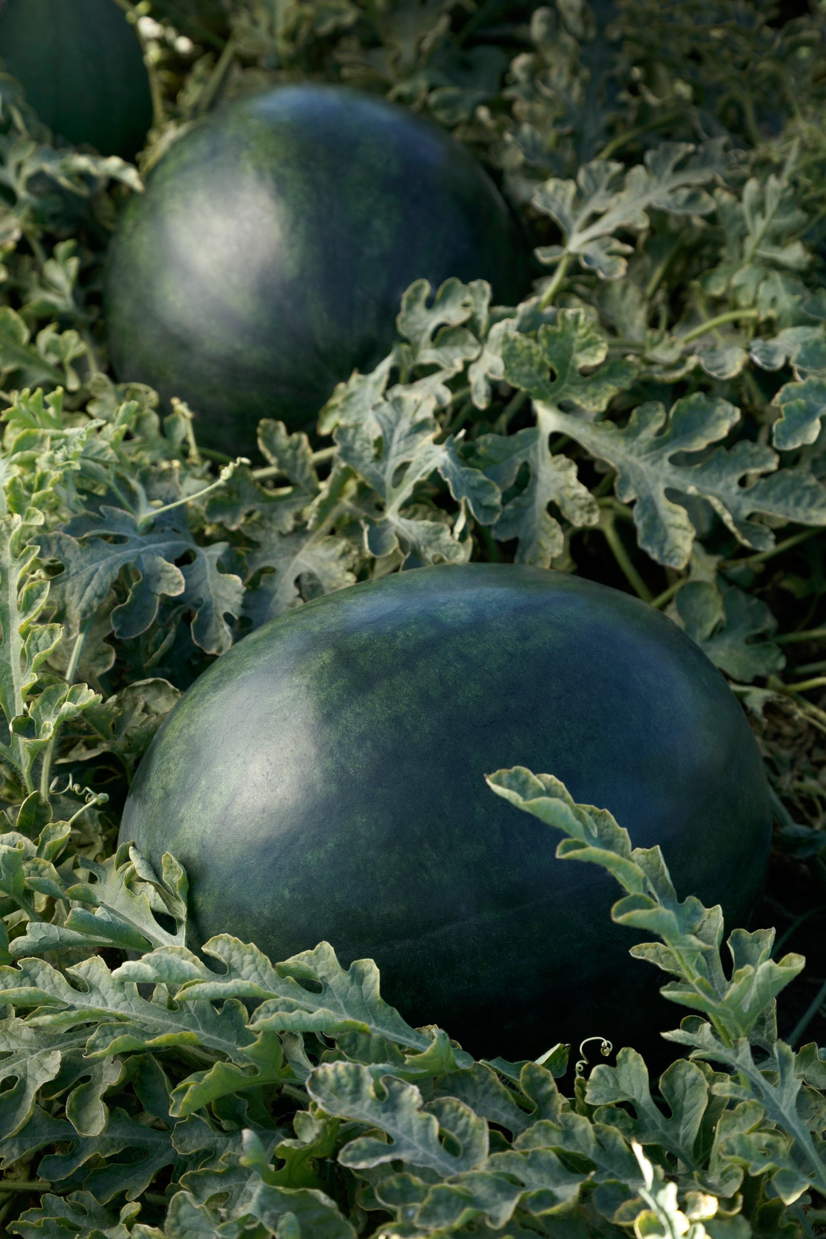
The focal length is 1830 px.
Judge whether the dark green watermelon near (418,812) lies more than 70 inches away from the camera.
Nope.

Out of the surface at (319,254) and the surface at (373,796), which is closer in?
The surface at (373,796).

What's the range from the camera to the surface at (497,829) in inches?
Approximately 34 inches.

